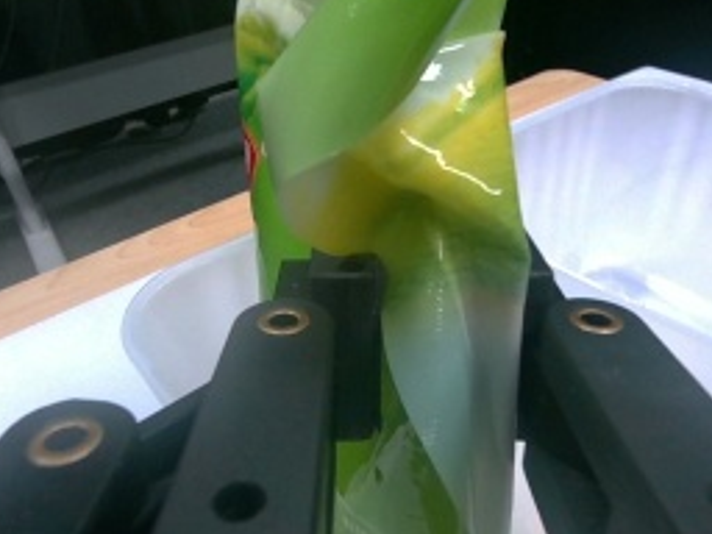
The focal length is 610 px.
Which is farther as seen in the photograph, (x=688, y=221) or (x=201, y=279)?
(x=688, y=221)

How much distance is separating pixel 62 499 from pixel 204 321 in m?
0.129

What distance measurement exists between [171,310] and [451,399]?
0.109 m

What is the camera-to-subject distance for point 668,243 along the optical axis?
27.5 cm

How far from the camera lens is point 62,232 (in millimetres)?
1559

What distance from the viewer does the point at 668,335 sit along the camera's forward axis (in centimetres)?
26.2

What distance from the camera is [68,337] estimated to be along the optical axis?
286 millimetres

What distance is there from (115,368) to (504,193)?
230 mm

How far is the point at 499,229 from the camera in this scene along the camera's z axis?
8.4 centimetres

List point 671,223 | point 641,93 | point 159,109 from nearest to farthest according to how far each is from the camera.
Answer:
point 641,93 < point 671,223 < point 159,109

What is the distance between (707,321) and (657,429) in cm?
24.5

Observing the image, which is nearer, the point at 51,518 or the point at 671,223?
the point at 51,518

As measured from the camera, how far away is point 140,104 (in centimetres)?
160.4

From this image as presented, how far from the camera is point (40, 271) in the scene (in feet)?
4.628

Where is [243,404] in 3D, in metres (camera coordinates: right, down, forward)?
(-0.012, 0.014, 0.064)

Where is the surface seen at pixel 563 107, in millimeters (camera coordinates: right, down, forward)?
(83, -64, 238)

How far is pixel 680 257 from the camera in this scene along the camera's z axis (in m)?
0.274
